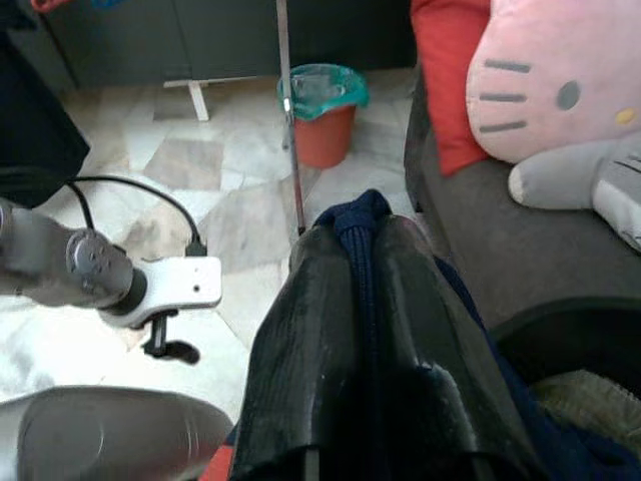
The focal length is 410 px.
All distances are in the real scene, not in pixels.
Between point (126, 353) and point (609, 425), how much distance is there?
0.99 metres

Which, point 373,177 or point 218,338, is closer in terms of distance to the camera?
point 218,338

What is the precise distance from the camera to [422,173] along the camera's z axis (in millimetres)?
877

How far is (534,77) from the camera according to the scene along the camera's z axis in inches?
23.59

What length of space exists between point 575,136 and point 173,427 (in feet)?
2.14

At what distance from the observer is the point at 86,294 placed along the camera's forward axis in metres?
0.31

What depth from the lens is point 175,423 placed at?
34.5cm

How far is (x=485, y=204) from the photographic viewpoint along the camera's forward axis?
2.278ft

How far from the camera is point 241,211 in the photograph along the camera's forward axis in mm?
1270

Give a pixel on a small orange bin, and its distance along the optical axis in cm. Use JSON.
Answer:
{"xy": [323, 112], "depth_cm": 110.1}

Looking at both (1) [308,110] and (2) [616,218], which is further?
(1) [308,110]

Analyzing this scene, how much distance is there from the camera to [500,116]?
2.130ft

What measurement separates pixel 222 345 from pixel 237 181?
57.8 cm

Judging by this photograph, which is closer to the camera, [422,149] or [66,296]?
[66,296]

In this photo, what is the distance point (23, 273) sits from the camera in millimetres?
266

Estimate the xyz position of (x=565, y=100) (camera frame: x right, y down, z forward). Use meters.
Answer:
(0.360, -0.198, 0.594)

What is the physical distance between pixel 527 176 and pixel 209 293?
0.52 metres

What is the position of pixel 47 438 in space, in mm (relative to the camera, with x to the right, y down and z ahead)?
(-176, 131, 257)
